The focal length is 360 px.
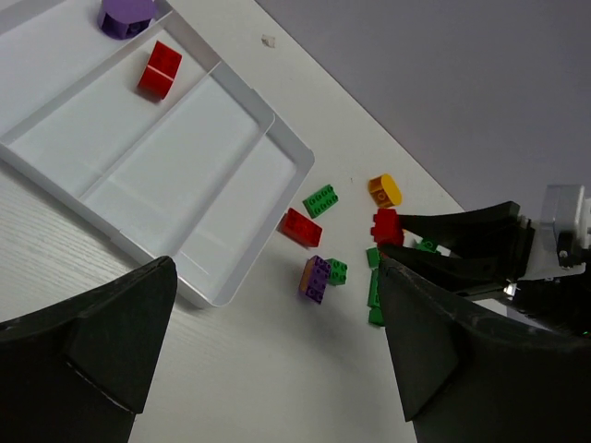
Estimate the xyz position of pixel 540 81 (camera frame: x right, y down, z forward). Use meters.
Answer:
(0.395, -0.225, 0.561)

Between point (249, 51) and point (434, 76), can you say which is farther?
point (434, 76)

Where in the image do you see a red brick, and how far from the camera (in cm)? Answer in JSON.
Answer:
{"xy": [160, 69], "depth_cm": 40.5}

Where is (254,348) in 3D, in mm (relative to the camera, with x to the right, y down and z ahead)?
(-42, 152, 446)

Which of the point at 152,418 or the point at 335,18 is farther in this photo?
the point at 335,18

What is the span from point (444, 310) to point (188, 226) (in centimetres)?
37.1

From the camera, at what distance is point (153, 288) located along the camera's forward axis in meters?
0.125

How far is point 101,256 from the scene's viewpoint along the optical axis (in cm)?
36.5

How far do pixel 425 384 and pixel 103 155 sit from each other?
1.279 feet

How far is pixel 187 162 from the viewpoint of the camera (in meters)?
0.444

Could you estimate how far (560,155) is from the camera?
0.665 m

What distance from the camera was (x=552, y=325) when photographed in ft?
1.120

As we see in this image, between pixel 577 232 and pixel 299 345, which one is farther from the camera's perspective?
pixel 299 345

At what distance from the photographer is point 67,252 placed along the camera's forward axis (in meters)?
0.347

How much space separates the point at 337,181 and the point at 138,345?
1.728ft

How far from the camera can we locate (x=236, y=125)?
0.502m

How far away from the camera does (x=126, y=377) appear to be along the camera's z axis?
0.105 m

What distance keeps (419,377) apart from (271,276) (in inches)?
15.40

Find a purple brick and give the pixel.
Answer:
[126,14]
